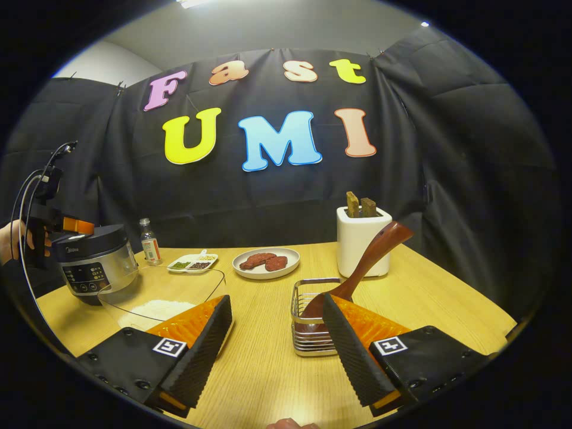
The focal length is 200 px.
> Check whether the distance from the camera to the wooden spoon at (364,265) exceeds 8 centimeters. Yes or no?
yes
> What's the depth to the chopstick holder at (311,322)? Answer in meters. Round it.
0.20 meters
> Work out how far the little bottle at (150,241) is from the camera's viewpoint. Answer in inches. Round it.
22 inches
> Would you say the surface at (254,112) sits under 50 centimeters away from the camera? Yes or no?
no
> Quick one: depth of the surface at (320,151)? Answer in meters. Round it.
0.79 meters
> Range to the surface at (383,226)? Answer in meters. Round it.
0.37 meters
